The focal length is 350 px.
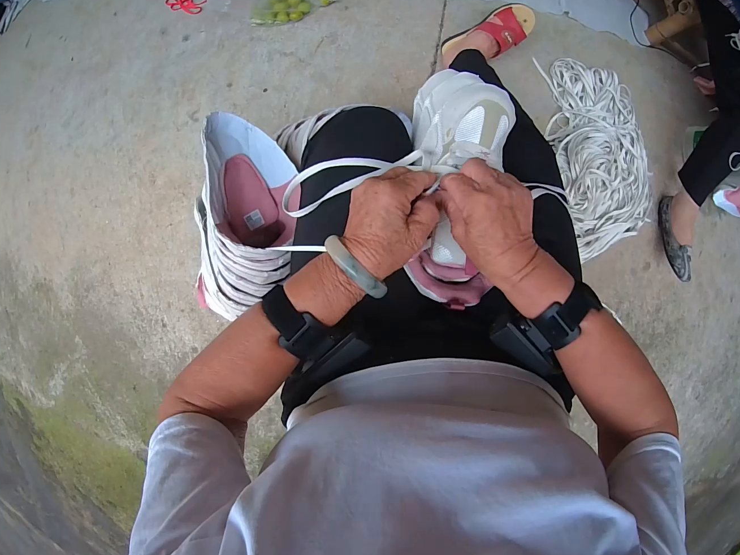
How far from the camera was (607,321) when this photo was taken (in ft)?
0.78

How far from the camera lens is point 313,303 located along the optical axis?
0.26m

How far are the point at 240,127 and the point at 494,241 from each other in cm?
40.4

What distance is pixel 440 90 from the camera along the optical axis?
35.5 centimetres

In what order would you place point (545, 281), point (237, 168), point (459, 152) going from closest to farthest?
point (545, 281) < point (459, 152) < point (237, 168)

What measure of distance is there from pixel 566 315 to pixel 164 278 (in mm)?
876

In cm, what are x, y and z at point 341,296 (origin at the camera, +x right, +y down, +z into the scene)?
(-2.2, 1.4, 26.9)

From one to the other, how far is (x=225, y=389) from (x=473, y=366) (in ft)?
0.69

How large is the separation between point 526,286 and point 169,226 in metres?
0.81

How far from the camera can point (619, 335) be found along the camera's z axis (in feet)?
0.75

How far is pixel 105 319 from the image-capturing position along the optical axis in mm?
823

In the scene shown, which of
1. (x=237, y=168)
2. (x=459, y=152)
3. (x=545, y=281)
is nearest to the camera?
(x=545, y=281)

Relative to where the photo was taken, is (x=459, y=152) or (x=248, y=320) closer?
(x=248, y=320)

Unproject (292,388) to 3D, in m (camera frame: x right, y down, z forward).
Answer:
(-0.083, 0.118, 0.351)

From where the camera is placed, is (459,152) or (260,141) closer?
(459,152)

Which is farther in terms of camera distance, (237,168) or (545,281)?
(237,168)

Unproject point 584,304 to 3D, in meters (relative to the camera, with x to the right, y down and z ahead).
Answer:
(0.174, 0.018, 0.243)

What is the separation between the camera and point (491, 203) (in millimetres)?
252

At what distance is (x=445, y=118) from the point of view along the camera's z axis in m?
0.33

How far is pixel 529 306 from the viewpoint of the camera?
267 millimetres

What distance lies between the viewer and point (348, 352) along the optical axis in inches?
11.93

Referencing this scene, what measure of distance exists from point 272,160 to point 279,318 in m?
0.33

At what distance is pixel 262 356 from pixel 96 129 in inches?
38.60
